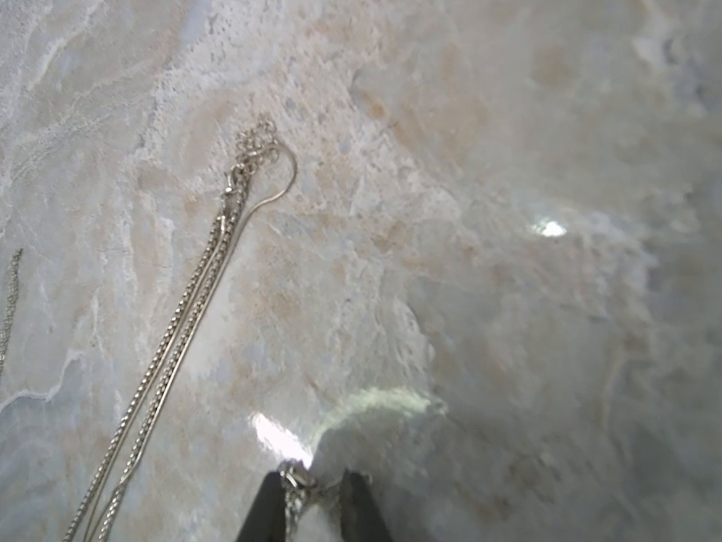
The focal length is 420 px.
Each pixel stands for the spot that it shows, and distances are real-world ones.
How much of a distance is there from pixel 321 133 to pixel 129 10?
0.092m

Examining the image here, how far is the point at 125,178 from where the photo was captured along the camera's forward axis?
134 mm

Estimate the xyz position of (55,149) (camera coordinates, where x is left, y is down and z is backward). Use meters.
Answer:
(0.119, -0.044, -0.149)

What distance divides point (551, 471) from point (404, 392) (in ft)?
0.103

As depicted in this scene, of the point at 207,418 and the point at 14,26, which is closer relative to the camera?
the point at 207,418

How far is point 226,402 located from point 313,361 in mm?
31

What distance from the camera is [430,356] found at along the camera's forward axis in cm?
9.6

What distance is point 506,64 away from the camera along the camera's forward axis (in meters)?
0.091

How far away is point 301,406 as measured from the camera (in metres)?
0.107

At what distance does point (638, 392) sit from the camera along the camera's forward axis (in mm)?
82

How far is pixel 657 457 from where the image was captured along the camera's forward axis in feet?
0.266

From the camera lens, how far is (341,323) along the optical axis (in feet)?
0.341

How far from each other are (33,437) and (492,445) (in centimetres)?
16.5

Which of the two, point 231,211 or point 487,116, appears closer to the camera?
point 487,116

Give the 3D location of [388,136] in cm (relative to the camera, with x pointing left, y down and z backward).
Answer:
(-0.6, -3.0, -10.0)

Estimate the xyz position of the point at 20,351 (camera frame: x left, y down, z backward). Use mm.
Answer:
(137, 30, -154)

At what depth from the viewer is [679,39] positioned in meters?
0.081

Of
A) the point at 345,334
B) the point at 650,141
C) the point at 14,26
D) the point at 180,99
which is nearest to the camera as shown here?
the point at 650,141

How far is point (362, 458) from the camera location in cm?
10.1

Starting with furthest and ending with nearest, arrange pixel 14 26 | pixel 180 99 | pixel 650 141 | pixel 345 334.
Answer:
1. pixel 14 26
2. pixel 180 99
3. pixel 345 334
4. pixel 650 141

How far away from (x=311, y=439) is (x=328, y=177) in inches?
2.47

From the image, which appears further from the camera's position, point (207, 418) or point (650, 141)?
point (207, 418)
